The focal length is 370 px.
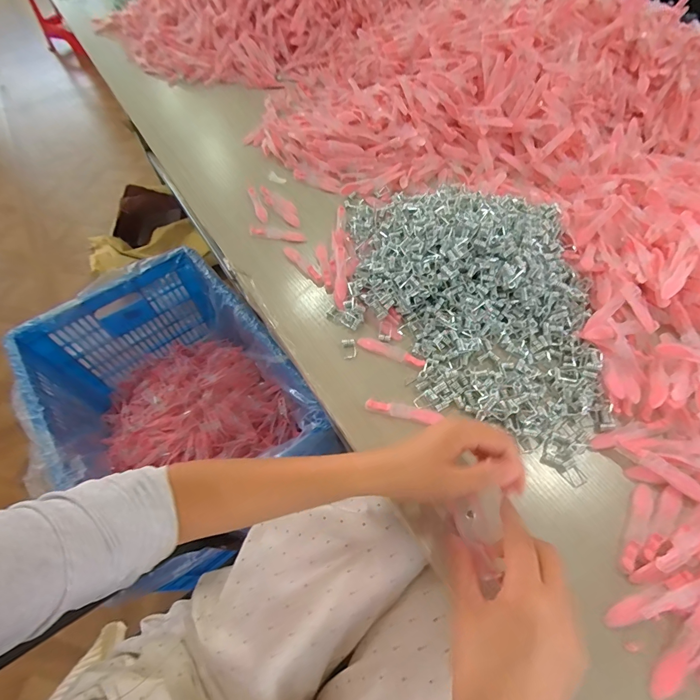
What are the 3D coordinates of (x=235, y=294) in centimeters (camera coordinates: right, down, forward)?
(-28.6, -14.0, 92.9)

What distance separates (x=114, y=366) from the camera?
1137 mm

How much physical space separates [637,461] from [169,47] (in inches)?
47.06

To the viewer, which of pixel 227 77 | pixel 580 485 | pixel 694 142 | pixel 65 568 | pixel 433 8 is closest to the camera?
pixel 65 568

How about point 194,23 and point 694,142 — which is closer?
point 694,142

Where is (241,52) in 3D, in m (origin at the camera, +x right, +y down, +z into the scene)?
(-0.235, -0.646, 0.807)

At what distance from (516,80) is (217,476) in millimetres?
694

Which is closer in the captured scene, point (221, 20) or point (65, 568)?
point (65, 568)

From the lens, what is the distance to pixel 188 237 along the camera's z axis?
4.982 ft

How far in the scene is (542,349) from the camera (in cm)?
40.3

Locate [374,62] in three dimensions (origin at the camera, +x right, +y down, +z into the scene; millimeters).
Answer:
(45, -526, 679)

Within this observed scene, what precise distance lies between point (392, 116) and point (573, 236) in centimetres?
35.0

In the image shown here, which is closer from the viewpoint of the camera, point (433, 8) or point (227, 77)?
point (433, 8)

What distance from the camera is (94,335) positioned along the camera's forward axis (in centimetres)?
103.1

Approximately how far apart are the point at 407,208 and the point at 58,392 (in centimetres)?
98.3

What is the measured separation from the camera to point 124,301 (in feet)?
3.316

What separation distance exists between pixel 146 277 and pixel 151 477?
0.849m

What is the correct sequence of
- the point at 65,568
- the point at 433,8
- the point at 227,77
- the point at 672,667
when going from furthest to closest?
the point at 227,77, the point at 433,8, the point at 672,667, the point at 65,568

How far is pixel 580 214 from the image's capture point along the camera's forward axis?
1.608 ft

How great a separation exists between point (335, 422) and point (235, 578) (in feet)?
0.705

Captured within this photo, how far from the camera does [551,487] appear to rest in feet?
1.077

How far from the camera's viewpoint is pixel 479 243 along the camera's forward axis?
1.369 ft

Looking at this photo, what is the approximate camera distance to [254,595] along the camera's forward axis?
15.07 inches
